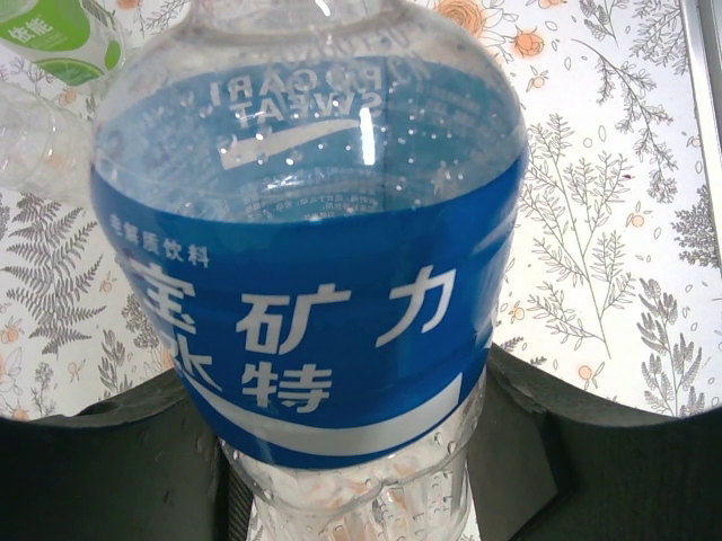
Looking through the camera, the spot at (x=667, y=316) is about 28.5 cm away.
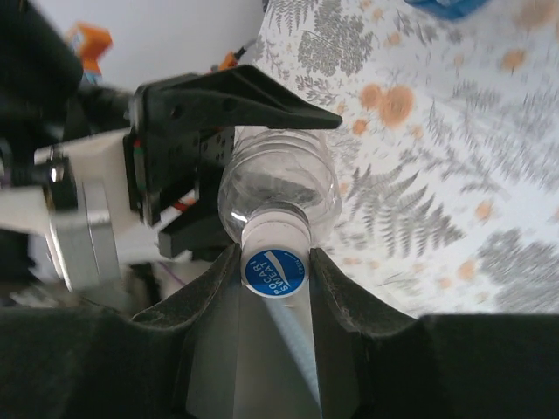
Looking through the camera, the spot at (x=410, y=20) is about 37.6 cm away.
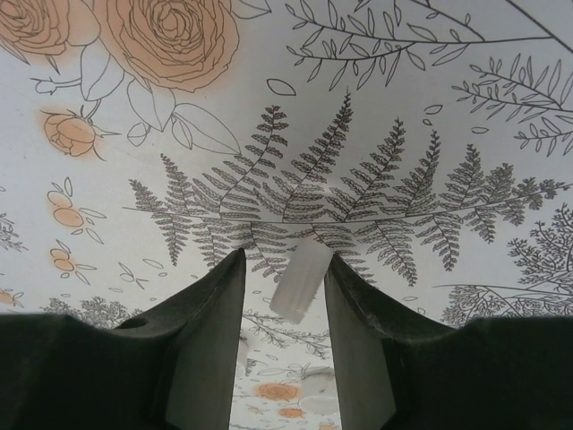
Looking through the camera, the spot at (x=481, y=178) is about 12.0 cm away.
